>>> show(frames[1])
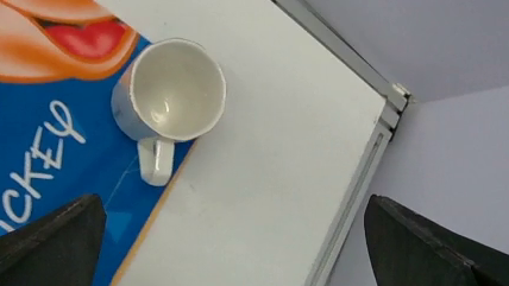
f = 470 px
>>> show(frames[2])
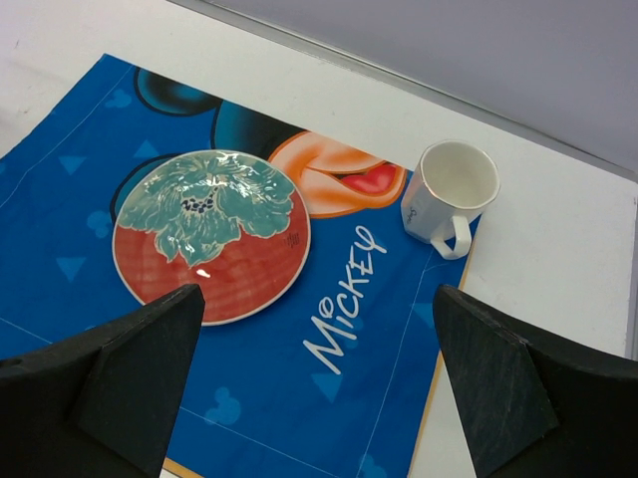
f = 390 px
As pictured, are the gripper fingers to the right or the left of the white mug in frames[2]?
left

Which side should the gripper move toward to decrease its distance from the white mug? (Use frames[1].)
left

